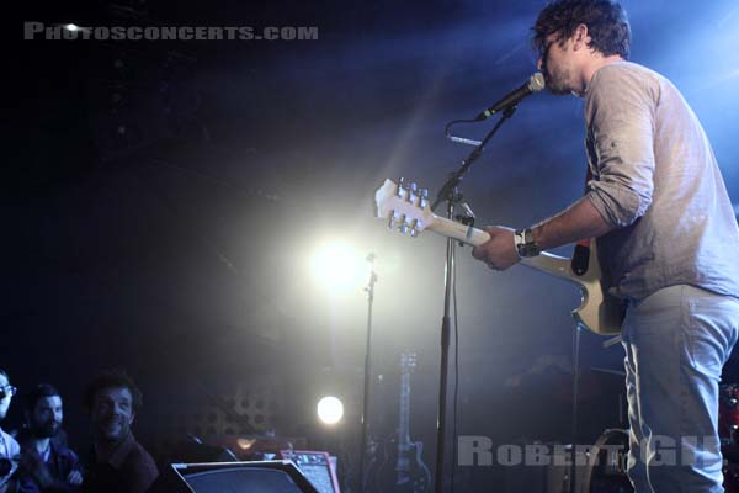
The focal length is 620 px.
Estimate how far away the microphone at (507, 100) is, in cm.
284.2
